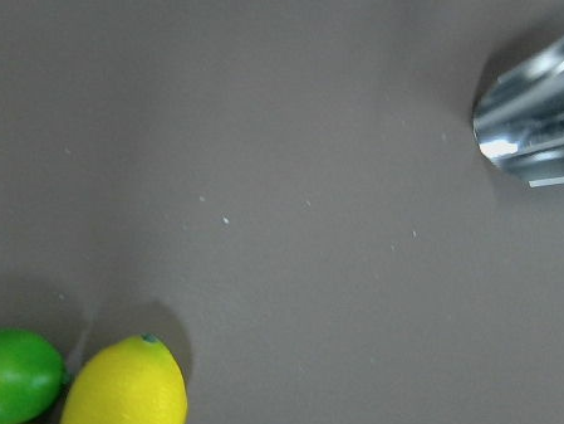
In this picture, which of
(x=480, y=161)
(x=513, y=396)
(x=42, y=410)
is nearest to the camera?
(x=42, y=410)

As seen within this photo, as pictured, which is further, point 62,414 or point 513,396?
point 513,396

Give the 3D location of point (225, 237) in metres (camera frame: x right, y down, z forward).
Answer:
(-0.034, 0.015, 0.351)

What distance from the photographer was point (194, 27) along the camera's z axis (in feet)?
1.072

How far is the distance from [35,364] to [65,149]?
0.390 feet

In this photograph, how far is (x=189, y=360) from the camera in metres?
0.362

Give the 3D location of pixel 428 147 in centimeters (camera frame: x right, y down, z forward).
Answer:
(9.0, -3.9, 35.6)

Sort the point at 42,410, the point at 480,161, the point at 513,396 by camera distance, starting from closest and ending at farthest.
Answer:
the point at 42,410, the point at 480,161, the point at 513,396

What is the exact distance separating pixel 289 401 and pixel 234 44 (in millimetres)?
223

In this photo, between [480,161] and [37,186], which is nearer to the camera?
[37,186]

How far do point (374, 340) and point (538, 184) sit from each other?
0.466 feet

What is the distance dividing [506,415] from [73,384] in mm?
278

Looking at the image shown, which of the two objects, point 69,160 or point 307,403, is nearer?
point 69,160

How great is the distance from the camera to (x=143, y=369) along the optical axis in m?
0.312

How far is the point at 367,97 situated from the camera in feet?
1.134

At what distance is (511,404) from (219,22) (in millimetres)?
308

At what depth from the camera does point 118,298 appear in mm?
350

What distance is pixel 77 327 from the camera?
0.350 meters

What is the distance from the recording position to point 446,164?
0.359m

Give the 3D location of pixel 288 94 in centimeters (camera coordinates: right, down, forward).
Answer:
(0.4, -6.9, 34.0)

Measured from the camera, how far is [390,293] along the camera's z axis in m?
0.370

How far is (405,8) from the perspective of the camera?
33.9 cm

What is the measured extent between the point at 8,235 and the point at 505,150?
29.8cm
